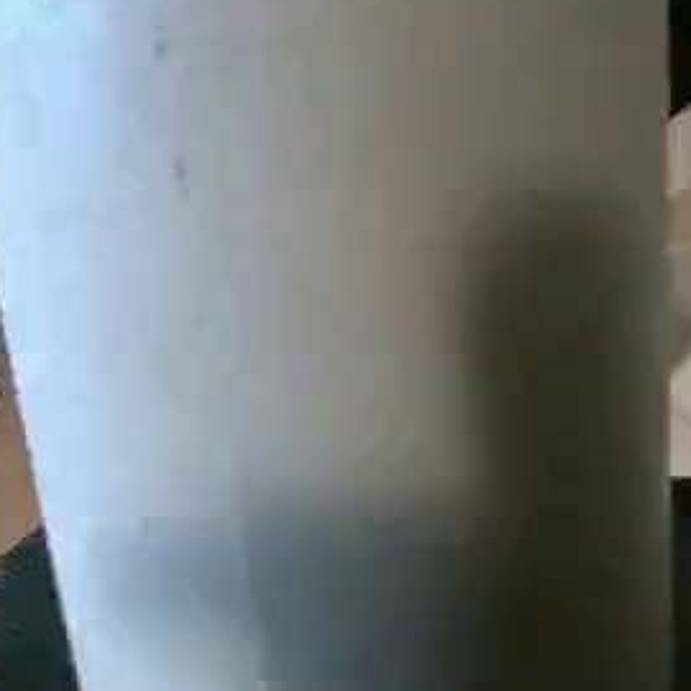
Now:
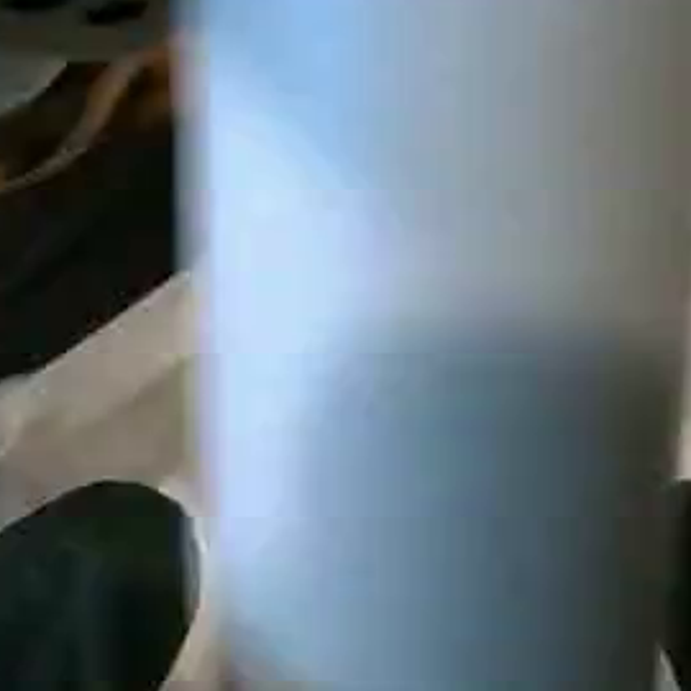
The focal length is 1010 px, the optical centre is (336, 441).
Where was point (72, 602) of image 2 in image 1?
on the gripper
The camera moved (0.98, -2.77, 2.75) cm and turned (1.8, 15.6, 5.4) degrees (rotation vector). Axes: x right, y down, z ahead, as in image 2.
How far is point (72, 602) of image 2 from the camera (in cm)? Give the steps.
Same point in image 1: it moves with the camera, so can't triangulate
Depth by eye ≈ 7.6 cm
